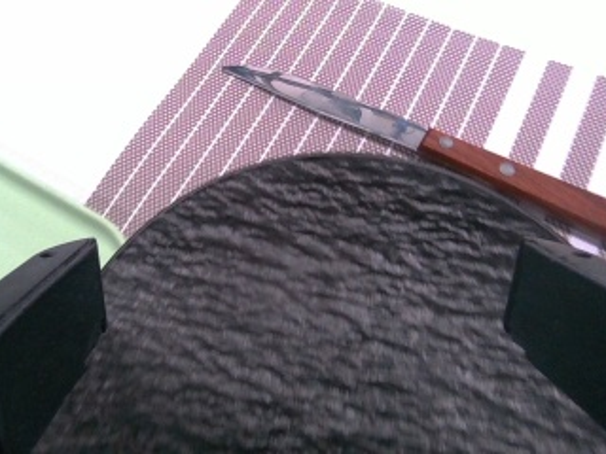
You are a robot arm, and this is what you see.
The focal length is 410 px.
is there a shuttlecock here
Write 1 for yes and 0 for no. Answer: 0
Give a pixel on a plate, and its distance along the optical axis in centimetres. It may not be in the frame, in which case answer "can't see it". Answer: (338, 313), 15.6 centimeters
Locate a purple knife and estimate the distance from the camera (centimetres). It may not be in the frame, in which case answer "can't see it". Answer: can't see it
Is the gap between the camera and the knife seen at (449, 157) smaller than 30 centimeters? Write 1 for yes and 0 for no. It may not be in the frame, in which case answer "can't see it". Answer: 1
